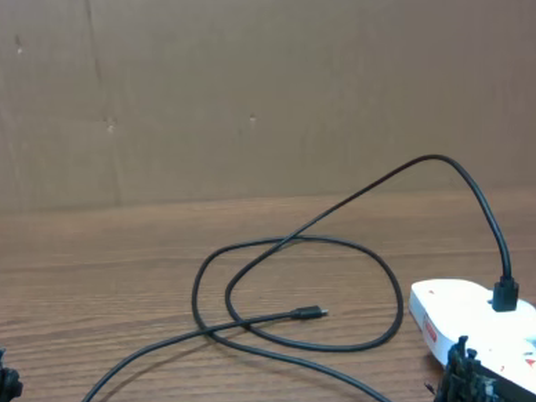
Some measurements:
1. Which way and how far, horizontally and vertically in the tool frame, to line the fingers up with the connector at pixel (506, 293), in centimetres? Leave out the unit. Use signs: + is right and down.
[18.3, 9.6]
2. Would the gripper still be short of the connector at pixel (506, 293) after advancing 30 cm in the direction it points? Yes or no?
No
